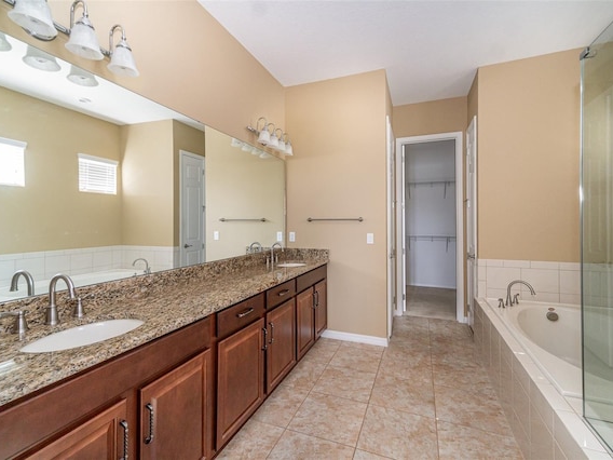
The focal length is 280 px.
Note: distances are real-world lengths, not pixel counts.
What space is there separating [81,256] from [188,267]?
63cm

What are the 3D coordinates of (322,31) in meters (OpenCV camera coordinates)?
(0.13, -1.63, 2.29)

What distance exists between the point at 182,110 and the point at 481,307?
298cm

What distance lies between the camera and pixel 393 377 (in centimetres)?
225

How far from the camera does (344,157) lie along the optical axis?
296cm

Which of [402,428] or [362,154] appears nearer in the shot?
[402,428]

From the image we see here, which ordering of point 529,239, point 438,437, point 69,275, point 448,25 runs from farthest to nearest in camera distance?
1. point 529,239
2. point 448,25
3. point 438,437
4. point 69,275

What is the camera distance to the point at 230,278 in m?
2.15

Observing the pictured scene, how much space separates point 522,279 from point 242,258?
2705 millimetres

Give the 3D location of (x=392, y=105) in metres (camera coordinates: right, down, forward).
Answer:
(1.14, -1.65, 3.65)

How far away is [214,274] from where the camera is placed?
2.14 metres

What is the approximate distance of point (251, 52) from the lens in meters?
2.61

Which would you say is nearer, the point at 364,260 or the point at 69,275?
the point at 69,275

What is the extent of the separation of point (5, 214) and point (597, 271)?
291 cm

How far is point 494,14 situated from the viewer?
2.07 metres

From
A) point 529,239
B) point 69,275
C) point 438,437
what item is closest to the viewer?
point 69,275

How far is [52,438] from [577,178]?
3.71 m

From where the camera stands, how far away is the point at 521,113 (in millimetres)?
2627

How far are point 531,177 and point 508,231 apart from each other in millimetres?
549

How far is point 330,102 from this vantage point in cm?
302

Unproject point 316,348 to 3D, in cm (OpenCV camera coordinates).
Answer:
(11, 119, 280)

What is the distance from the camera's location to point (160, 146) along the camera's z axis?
5.80ft

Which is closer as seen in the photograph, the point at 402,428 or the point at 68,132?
the point at 68,132
